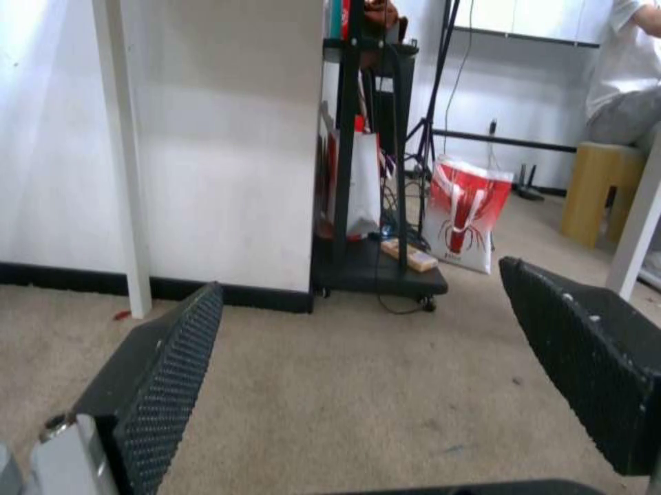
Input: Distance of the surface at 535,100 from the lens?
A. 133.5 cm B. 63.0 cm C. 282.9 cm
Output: C
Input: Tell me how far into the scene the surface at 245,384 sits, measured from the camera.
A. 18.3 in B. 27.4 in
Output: B
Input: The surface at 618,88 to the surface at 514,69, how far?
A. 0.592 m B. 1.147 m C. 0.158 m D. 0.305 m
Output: B
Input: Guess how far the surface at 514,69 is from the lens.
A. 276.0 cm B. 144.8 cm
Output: A
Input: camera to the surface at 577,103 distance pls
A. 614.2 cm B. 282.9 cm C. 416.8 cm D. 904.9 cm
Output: B
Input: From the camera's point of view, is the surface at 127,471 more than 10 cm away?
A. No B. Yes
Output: A
